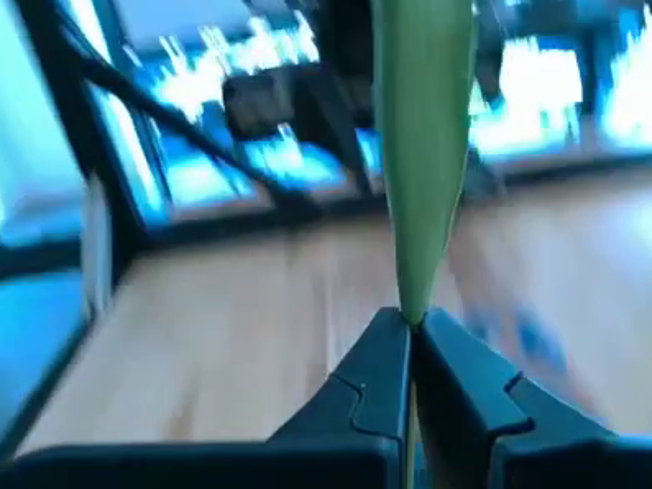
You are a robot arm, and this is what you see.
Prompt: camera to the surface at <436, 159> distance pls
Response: The surface at <436, 159> sits about 4.0 in away.

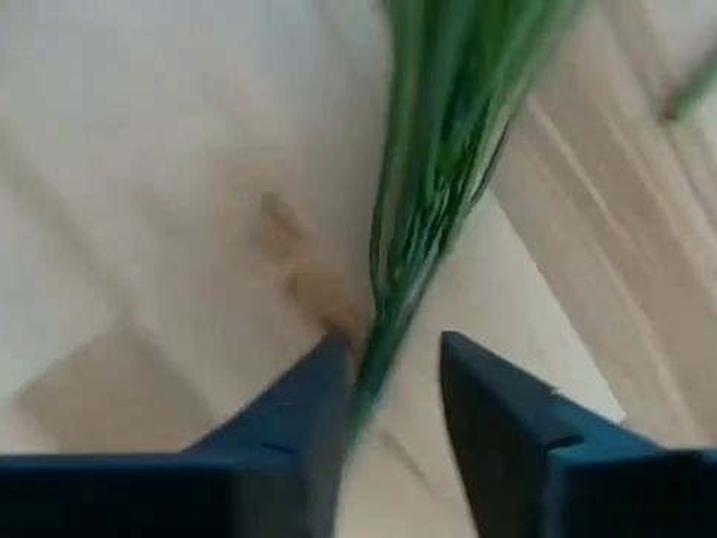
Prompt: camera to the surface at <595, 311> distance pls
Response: The surface at <595, 311> sits about 4.8 in away.

